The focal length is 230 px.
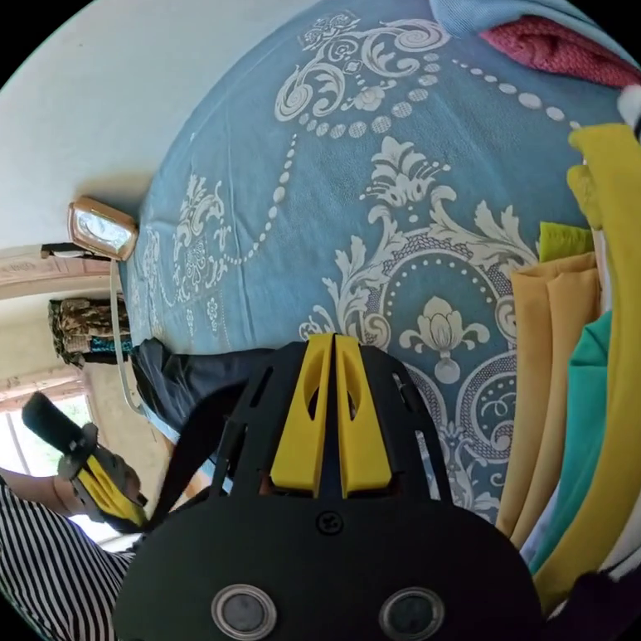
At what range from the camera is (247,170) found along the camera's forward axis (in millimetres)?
282

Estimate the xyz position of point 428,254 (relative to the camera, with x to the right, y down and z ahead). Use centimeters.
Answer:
(7.4, -4.7, 15.0)

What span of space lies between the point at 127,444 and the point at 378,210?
405.5 cm

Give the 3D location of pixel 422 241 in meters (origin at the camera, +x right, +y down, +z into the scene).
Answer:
(0.071, -0.057, 0.152)

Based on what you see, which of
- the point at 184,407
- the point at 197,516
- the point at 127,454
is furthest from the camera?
the point at 127,454

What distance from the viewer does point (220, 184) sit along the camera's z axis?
0.331 metres

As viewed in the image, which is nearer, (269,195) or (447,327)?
(447,327)

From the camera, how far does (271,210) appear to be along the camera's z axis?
0.251 meters

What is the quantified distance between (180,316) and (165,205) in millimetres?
342

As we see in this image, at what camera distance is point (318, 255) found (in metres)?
0.211

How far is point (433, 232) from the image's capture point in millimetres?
146

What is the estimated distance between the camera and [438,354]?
0.487ft

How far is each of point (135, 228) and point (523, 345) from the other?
1.228m

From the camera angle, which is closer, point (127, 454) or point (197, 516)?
point (197, 516)

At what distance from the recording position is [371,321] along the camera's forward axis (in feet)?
0.591

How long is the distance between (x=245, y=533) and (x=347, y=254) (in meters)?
0.189

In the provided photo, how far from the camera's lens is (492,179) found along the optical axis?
0.382ft

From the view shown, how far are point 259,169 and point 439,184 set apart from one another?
228 millimetres

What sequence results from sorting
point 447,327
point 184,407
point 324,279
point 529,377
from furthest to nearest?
point 184,407 → point 324,279 → point 447,327 → point 529,377

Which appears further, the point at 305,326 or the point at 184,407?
the point at 184,407

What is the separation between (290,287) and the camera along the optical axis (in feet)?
0.770

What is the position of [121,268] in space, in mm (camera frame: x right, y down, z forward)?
(-1114, -325, 1027)

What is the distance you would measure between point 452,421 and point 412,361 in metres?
0.054
